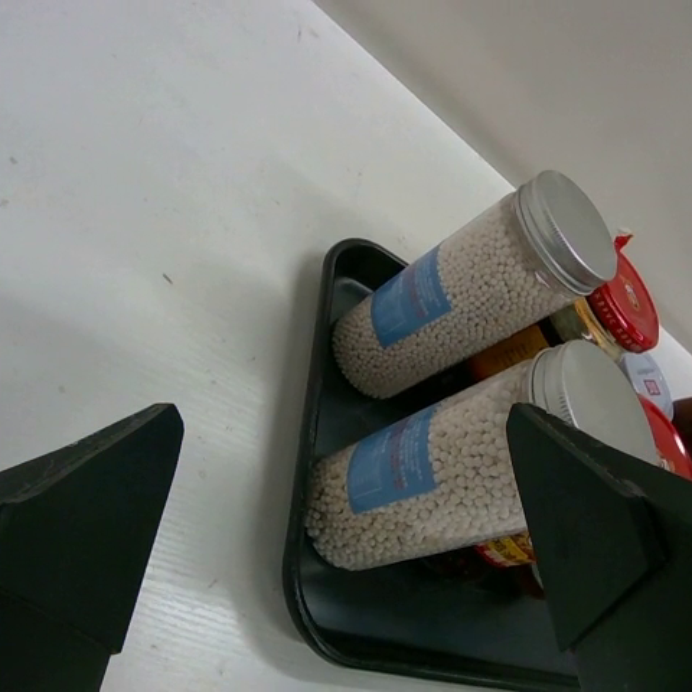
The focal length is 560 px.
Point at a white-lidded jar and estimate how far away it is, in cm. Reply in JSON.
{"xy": [426, 486], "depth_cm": 21.5}
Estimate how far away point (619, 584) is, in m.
0.09
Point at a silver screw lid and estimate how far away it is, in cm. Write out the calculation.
Pixel: (564, 227)
Opposite edges: (532, 180), (602, 284)
Size in pixels = √((602 - 532)² + (284 - 180)²) = 125 px
True size ≈ 5.4 cm
Distance = focal length × true size / size in pixels = 560 × 5.4 / 125 = 24.2 cm
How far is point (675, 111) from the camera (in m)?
0.55
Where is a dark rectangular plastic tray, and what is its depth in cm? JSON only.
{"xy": [401, 620], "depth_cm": 28.3}
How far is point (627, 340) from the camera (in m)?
0.28
